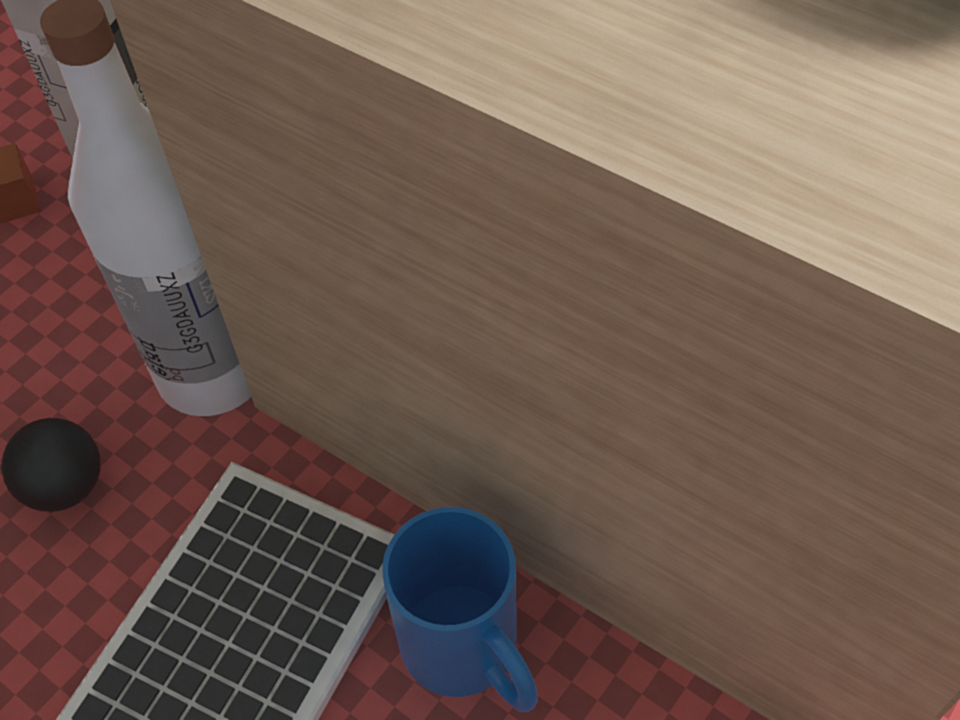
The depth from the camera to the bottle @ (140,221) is 0.634 m.
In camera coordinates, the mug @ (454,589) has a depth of 0.715 m.
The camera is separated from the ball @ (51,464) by 0.714 m.
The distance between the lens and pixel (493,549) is 0.650 m.
